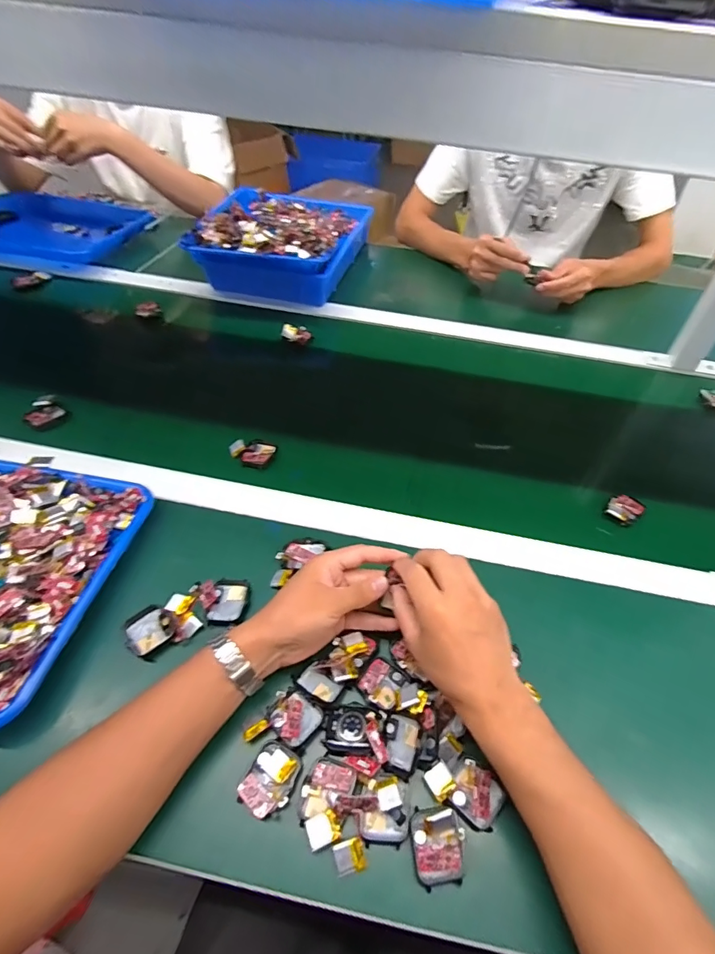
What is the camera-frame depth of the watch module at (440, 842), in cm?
33.1
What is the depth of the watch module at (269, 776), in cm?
35.6
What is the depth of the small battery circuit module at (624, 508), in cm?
55.2
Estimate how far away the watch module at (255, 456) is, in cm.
58.0
